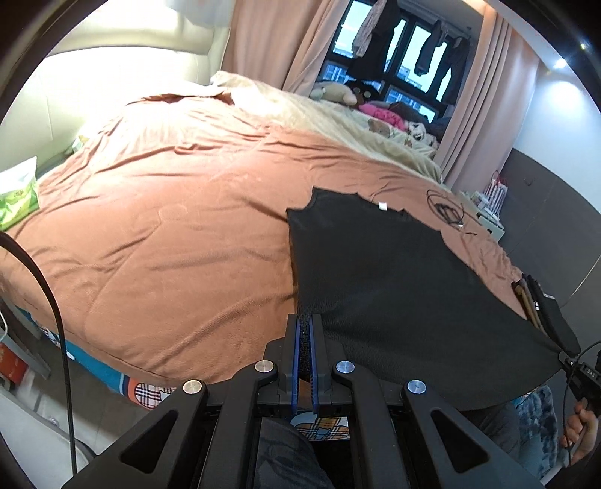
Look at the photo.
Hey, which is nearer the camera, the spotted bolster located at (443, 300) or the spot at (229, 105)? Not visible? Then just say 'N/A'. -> N/A
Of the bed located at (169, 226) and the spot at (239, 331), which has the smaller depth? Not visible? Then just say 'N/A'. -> the spot at (239, 331)
